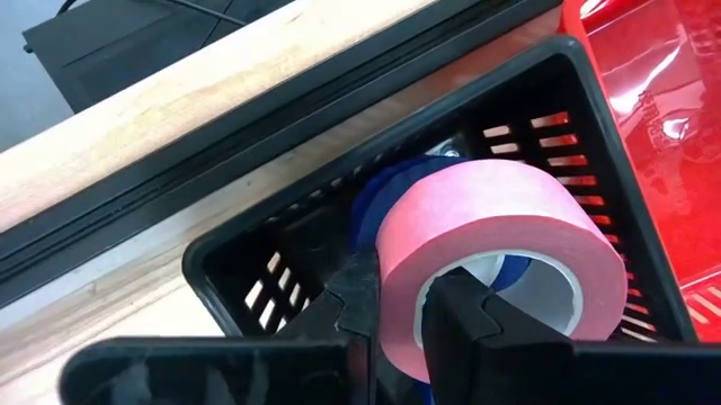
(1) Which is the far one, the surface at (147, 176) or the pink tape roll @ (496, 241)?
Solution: surface at (147, 176)
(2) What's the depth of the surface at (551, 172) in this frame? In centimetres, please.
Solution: 12.1
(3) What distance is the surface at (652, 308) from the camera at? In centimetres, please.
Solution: 11.4
